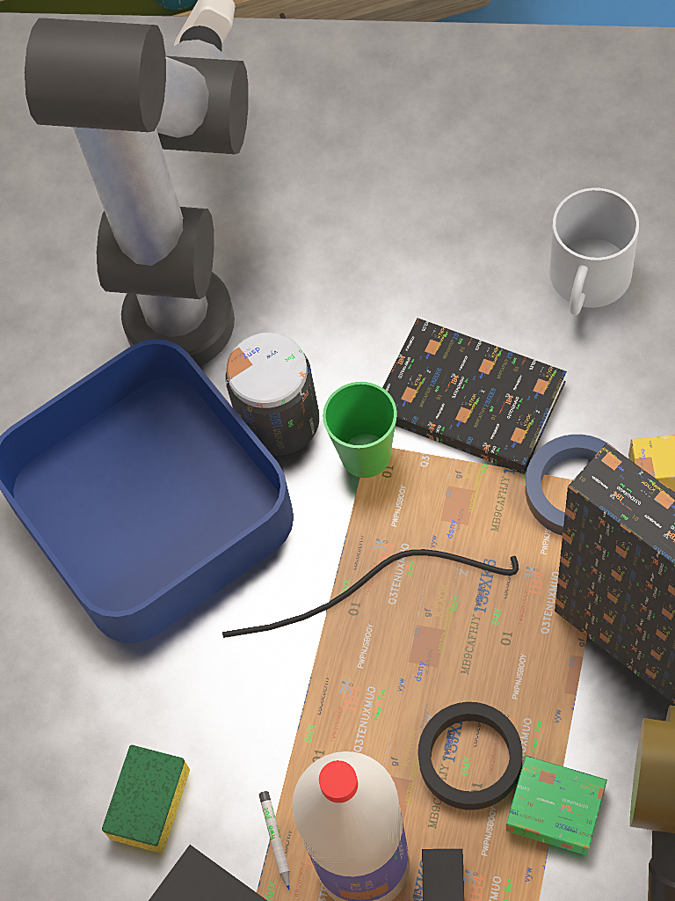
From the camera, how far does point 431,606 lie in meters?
1.71

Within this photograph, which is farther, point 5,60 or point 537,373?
point 5,60

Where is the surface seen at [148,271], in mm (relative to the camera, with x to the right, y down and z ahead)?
(-190, -180, 1700)

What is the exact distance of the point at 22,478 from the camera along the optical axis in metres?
1.80

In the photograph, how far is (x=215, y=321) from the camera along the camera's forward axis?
1.83m

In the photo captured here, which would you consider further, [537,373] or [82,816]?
[537,373]

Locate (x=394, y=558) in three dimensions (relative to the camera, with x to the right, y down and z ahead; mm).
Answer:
(58, 110, 1727)

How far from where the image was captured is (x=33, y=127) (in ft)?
6.59

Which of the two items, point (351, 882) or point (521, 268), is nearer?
point (351, 882)

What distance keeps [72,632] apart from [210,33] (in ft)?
2.10

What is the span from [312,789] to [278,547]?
0.43 meters

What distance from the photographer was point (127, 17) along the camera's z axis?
81.56 inches

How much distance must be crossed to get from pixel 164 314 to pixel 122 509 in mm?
211

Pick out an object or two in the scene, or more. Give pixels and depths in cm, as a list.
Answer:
- bin (144, 489): 178.7 cm
- bottle (352, 827): 135.3 cm

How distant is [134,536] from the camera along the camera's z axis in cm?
176.5

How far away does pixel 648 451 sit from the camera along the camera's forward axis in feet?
5.65

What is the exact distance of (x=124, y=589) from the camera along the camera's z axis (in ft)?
5.71

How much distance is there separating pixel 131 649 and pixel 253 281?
0.45 metres
